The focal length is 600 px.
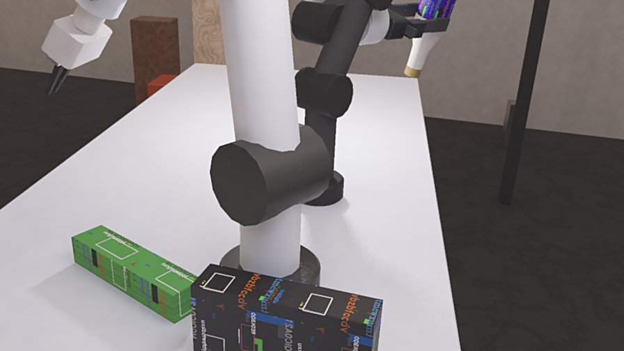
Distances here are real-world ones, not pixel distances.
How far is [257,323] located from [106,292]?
24.1 centimetres

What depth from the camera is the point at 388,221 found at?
89.3cm

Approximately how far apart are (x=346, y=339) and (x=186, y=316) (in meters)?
0.216

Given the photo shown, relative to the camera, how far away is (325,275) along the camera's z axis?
2.475 feet

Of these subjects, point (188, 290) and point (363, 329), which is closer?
point (363, 329)

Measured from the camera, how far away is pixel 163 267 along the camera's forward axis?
68.9 centimetres

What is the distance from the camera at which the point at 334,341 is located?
21.15 inches

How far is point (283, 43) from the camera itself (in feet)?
1.973

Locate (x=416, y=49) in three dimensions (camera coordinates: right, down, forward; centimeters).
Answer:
(19.4, -23.4, 110.9)

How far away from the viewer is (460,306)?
2109 millimetres

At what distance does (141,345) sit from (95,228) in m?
0.204

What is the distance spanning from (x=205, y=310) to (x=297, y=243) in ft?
0.501

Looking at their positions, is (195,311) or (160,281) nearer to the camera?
(195,311)

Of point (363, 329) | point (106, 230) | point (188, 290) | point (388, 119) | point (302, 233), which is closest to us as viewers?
point (363, 329)

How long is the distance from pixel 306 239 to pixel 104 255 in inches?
10.61

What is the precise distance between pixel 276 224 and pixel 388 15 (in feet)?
1.514

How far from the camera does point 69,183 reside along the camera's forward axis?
3.184ft

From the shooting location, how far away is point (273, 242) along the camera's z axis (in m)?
0.662

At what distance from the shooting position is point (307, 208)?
0.922 metres

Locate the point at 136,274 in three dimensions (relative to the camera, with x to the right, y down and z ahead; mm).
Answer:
(-197, 111, 674)

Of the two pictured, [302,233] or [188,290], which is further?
[302,233]

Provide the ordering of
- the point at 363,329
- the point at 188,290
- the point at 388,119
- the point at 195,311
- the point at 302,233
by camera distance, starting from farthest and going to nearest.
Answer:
the point at 388,119 → the point at 302,233 → the point at 188,290 → the point at 195,311 → the point at 363,329

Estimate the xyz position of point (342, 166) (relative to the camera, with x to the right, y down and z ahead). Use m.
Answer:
(0.055, -0.017, 1.083)
